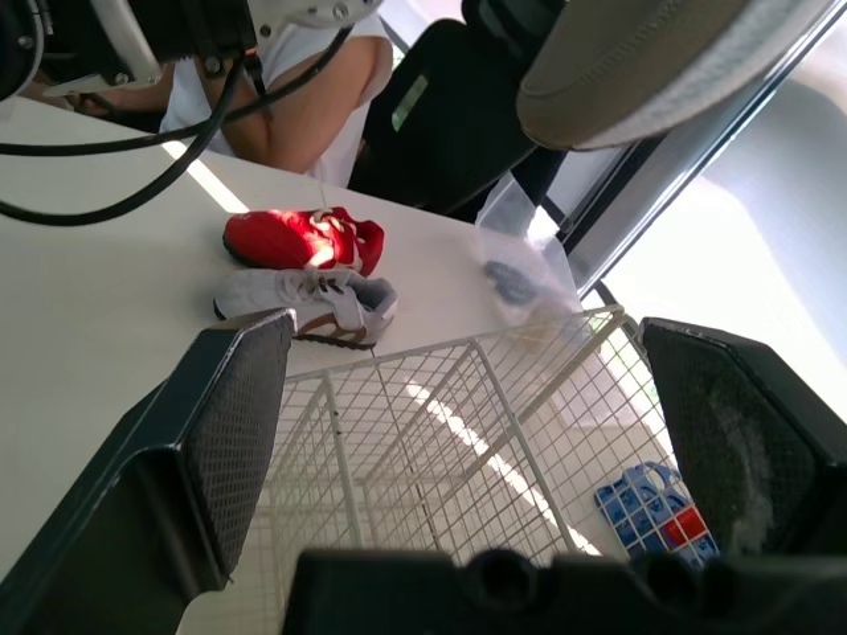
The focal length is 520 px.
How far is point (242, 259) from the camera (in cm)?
53.2
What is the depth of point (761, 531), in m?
0.07
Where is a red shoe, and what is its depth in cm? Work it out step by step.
Position in the image: (274, 238)
Endpoints: (224, 232), (382, 244)
Size in pixels = sqrt((382 - 224)^2 + (244 - 232)^2) = 158 px
Physical size: about 17.0 cm
Depth = focal length * physical size / size in pixels = 520 * 17.0 / 158 = 55.9 cm
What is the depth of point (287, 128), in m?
0.81
